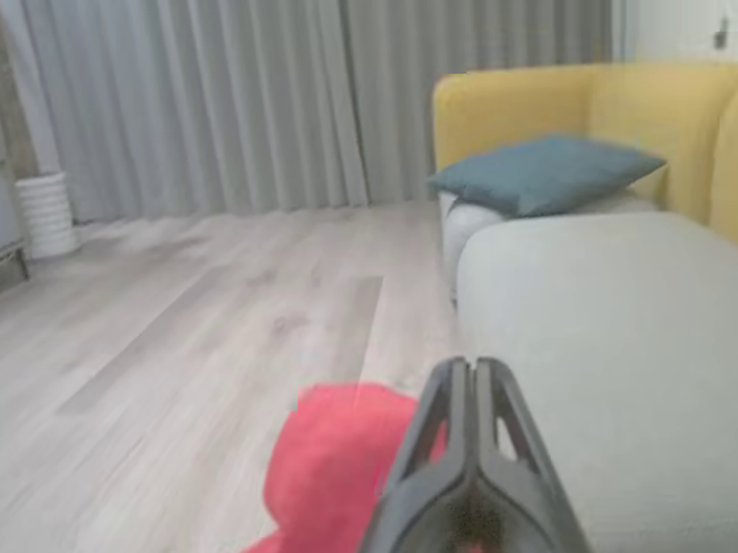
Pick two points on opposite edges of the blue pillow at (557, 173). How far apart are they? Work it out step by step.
Physical span ≈ 49.7 cm
Endpoints: (461, 198), (641, 152)
Span in the image = √((641 - 461)² + (198 - 152)²) = 186 px
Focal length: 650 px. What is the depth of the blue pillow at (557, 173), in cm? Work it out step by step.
Distance = focal length · physical span / span in the image = 650 · 49.7 / 186 = 173.7 cm
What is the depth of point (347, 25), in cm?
341.2
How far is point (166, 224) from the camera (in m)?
3.525
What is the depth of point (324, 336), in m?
1.884
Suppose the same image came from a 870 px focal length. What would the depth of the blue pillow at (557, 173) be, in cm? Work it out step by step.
Distance = focal length · physical span / span in the image = 870 · 49.7 / 186 = 232.5 cm
